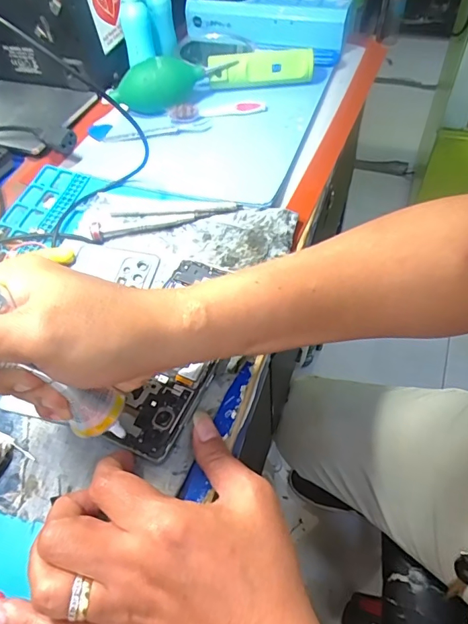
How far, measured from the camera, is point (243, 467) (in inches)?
10.29

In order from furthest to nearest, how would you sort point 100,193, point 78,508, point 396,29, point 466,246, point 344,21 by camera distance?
point 396,29 > point 344,21 > point 100,193 > point 466,246 > point 78,508

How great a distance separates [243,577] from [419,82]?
2.365 meters

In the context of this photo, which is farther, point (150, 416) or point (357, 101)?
point (357, 101)

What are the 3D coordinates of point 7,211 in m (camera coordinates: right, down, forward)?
(-0.221, -0.098, 0.428)

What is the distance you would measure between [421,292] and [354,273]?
4.3cm

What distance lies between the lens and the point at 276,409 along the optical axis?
0.533m

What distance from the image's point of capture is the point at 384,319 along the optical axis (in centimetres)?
27.7

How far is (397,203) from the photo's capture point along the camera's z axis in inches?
64.16

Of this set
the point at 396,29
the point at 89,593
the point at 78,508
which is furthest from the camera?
the point at 396,29

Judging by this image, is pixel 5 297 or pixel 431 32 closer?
pixel 5 297

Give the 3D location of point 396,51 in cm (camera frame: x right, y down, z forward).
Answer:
(83.5, -133.9, 228.2)

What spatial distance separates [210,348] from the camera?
0.253 meters

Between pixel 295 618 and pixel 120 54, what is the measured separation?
0.593 m

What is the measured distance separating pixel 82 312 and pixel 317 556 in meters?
0.935

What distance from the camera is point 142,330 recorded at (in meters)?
0.226

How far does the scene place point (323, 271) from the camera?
0.263 metres

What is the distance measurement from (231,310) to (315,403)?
331mm

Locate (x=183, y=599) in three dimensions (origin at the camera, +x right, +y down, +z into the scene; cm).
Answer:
(-2.4, 13.9, 21.1)

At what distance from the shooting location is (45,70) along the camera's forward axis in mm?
545

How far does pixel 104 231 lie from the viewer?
0.399 metres

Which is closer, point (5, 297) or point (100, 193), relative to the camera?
point (5, 297)

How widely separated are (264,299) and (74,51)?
428mm
